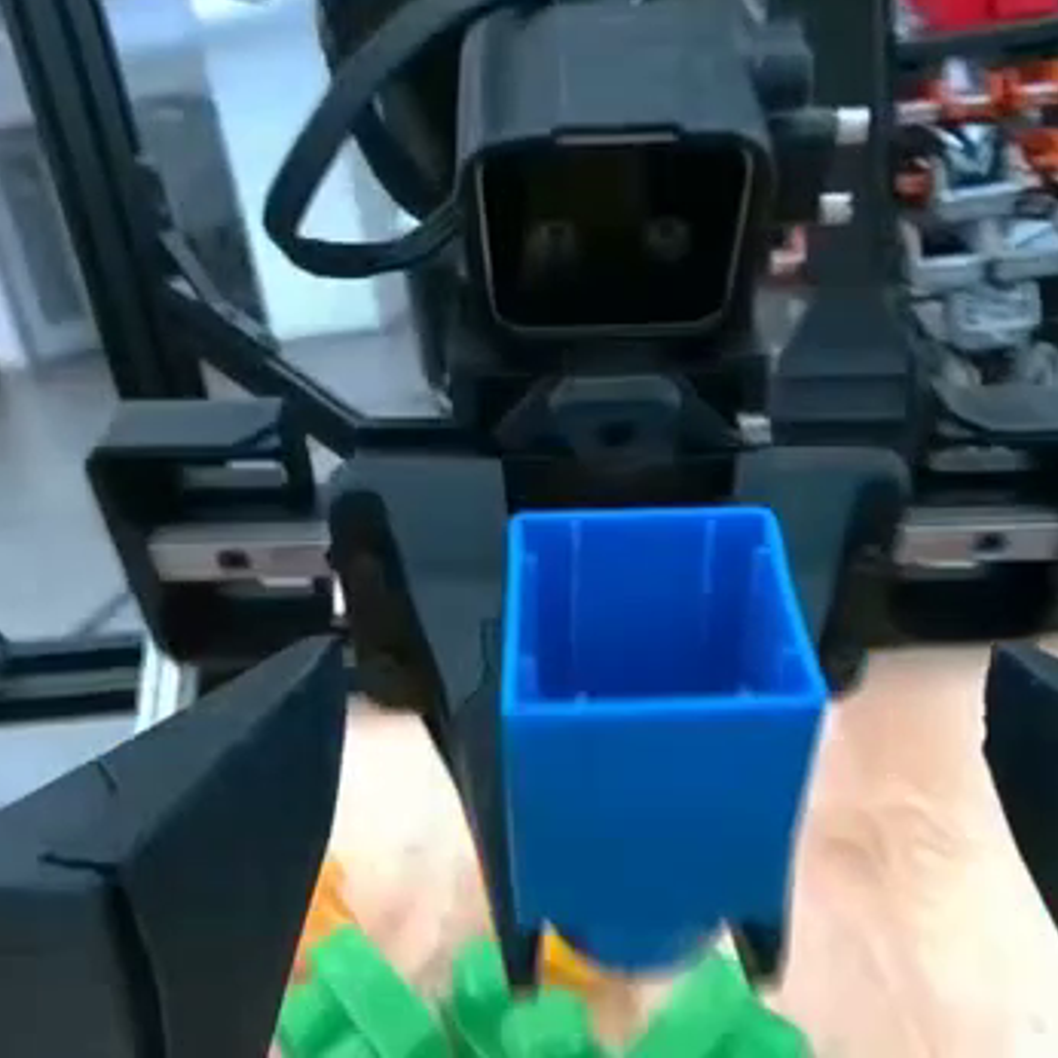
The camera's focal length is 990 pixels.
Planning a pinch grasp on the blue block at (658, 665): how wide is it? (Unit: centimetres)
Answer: About 3 cm
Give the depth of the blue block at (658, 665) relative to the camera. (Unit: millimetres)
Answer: About 126 mm
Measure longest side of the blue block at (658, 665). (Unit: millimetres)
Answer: About 55 mm
